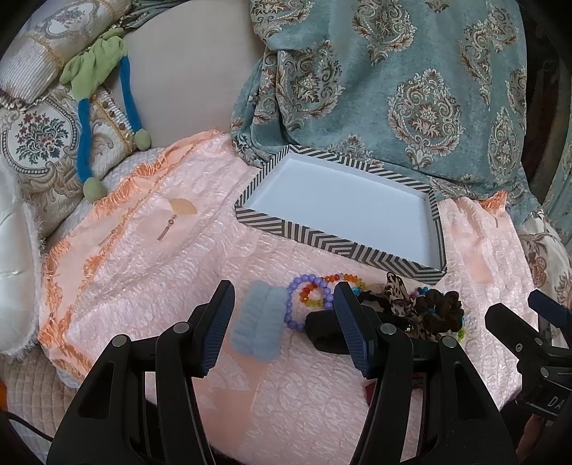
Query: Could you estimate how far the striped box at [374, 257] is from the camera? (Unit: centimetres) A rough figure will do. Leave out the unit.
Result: 28
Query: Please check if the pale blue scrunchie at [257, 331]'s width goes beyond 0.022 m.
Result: Yes
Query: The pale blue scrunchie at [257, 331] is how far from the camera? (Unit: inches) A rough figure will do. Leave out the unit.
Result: 8
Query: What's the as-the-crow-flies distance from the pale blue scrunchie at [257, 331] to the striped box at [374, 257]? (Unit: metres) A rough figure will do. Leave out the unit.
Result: 0.18
